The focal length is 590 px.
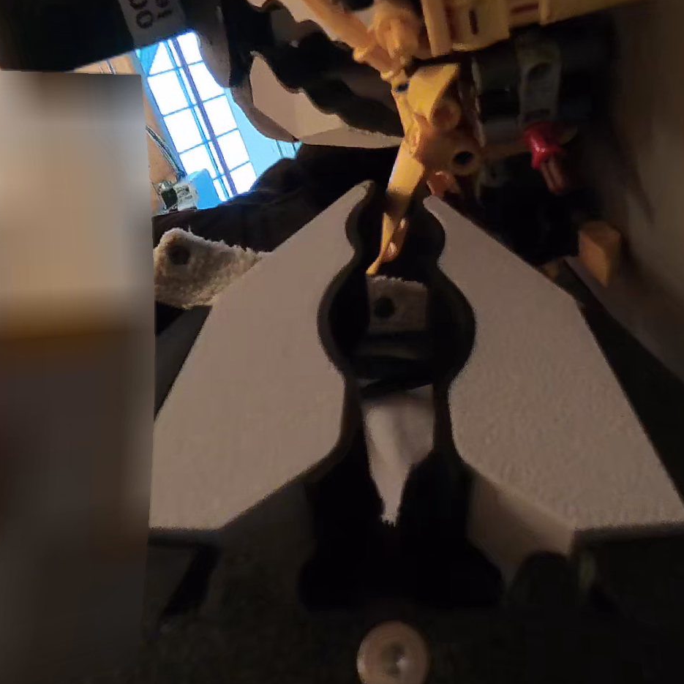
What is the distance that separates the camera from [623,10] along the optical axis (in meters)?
0.092

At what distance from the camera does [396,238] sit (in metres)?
0.135

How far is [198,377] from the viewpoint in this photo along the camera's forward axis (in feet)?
0.284

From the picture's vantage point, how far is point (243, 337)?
0.303 feet

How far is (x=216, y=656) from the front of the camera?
0.184 ft

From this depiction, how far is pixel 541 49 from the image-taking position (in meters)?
0.097

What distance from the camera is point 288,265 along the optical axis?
10.6cm

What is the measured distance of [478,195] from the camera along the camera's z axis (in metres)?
0.139
